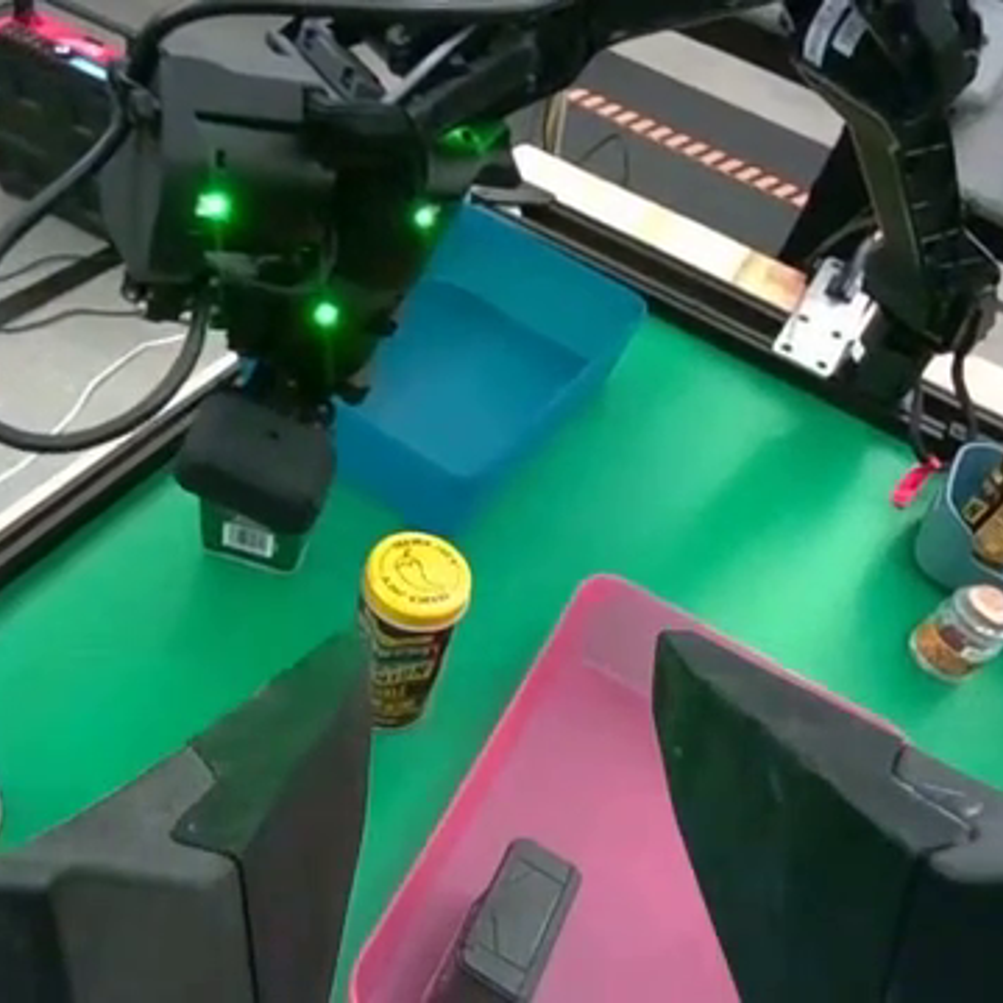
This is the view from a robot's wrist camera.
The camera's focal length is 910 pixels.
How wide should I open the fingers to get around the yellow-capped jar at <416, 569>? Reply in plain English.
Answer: I'd say 1.6 inches.
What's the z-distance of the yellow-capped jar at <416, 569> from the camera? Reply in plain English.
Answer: Roughly 16.2 inches from the viewpoint.
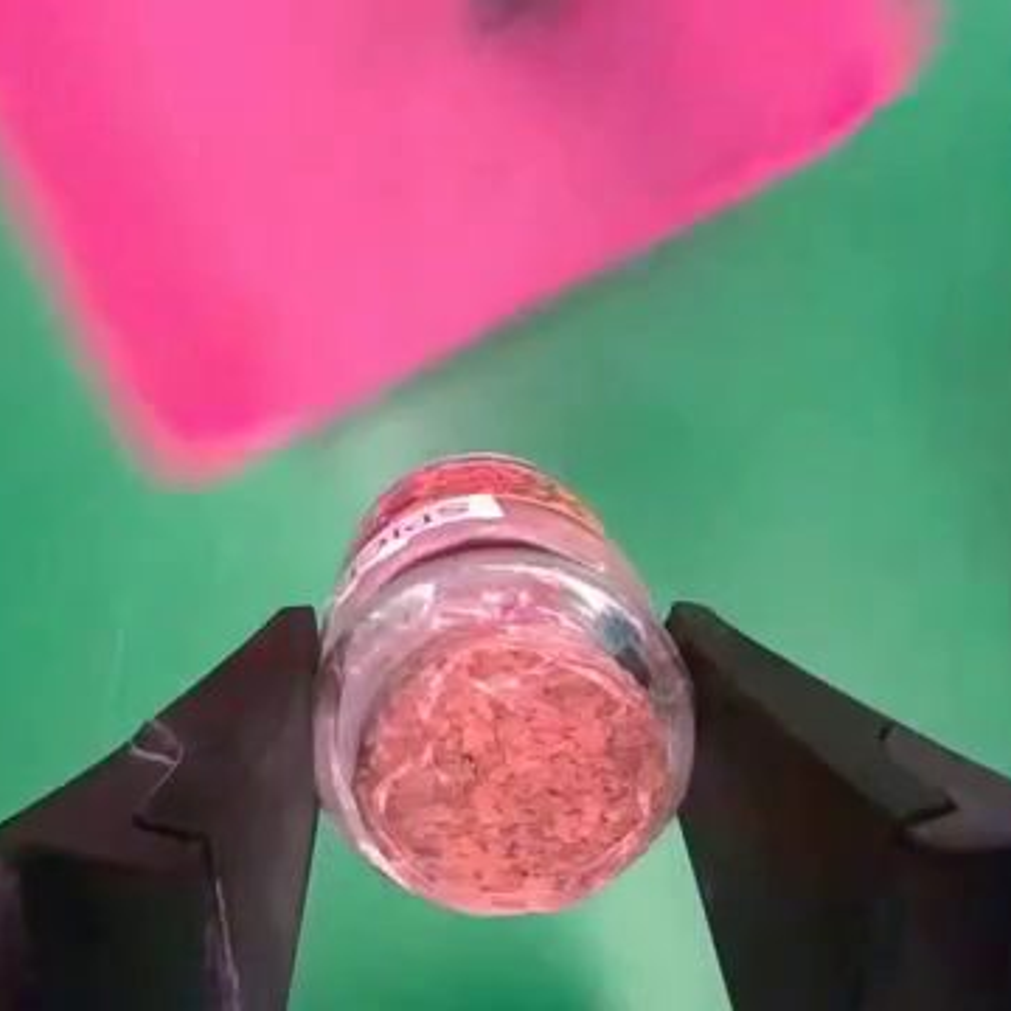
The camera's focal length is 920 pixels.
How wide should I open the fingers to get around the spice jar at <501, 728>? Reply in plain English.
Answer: I'd say 1.4 inches.
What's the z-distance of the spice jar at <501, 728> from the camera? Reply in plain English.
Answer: Roughly 3.4 inches from the viewpoint.
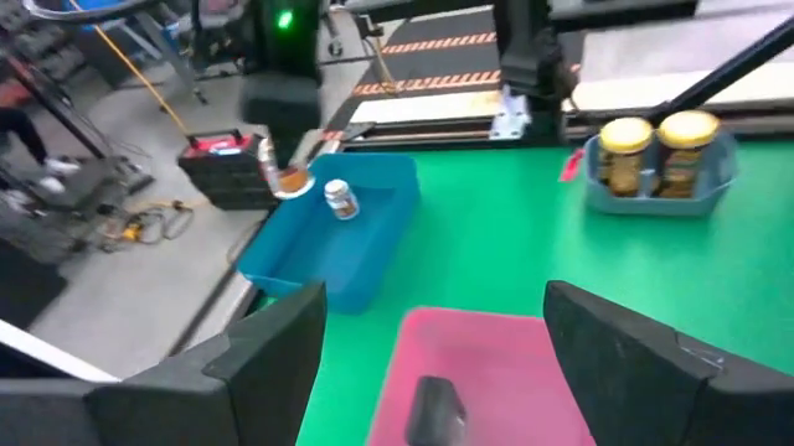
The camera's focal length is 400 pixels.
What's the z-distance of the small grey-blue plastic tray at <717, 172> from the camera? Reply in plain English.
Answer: Roughly 18.9 inches from the viewpoint.
